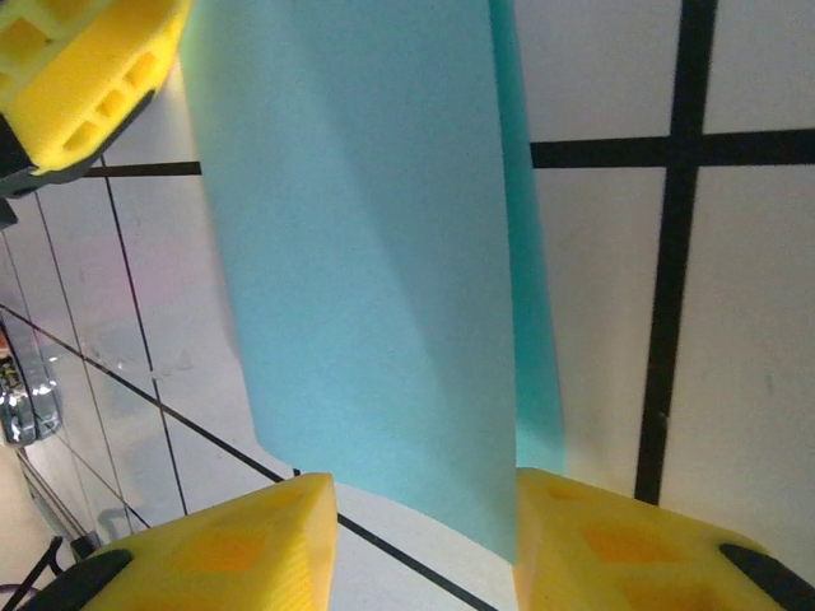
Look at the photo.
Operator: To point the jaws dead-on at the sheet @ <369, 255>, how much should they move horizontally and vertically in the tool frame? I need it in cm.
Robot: left 1.0, then up 3.6
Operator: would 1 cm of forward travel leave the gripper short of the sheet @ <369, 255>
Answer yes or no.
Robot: yes
